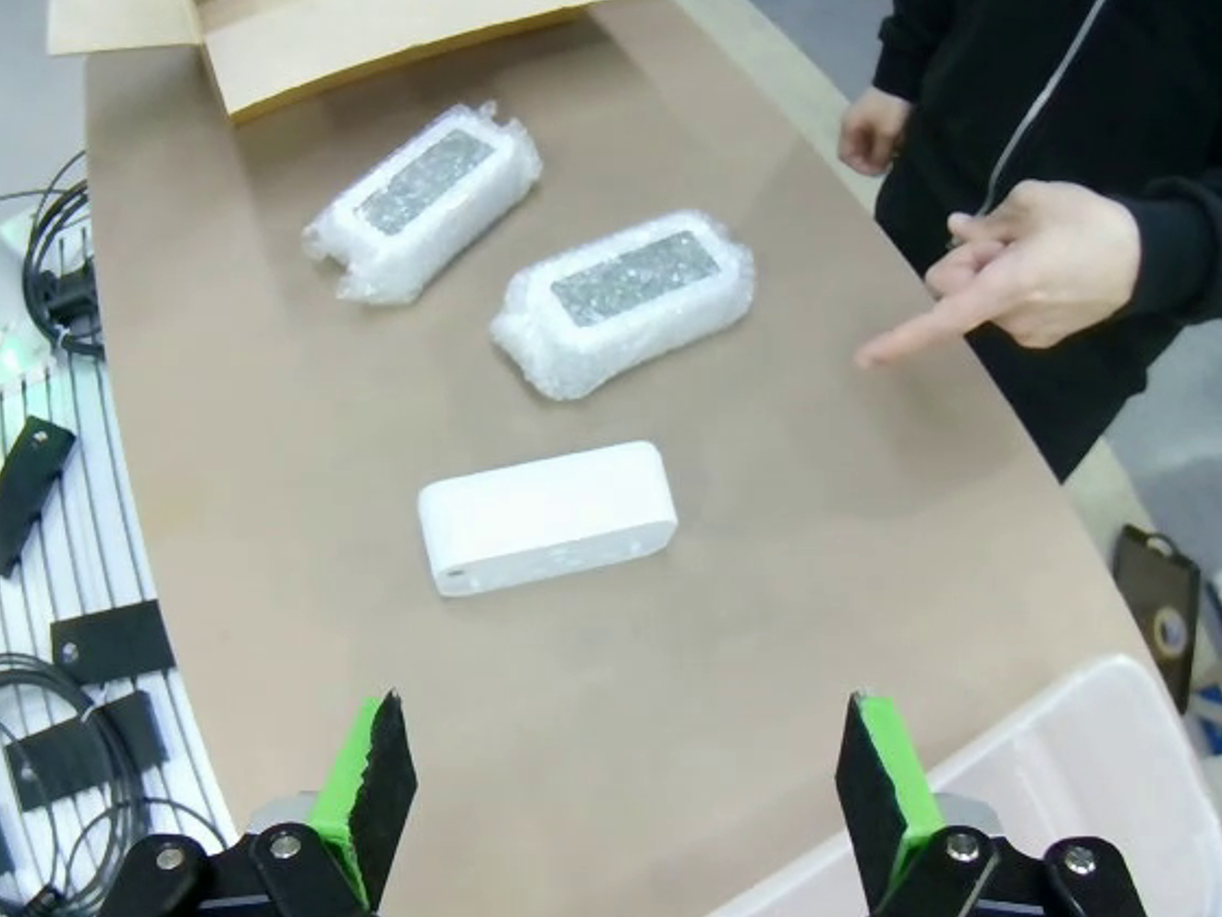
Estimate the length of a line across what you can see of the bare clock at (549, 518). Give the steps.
Real size ≈ 12.9 cm
Edges: (426, 544), (669, 494)
Apparent size = sqrt((669 - 426)^2 + (544 - 494)^2) = 248 px
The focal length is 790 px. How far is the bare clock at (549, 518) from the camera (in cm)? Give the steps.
Depth = focal length * real size / apparent size = 790 * 12.9 / 248 = 41.1 cm
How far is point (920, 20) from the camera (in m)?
0.58
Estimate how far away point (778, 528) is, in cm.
48.7
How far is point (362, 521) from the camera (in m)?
0.47
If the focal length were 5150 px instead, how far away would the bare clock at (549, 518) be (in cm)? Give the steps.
Depth = focal length * real size / apparent size = 5150 * 12.9 / 248 = 267.9 cm
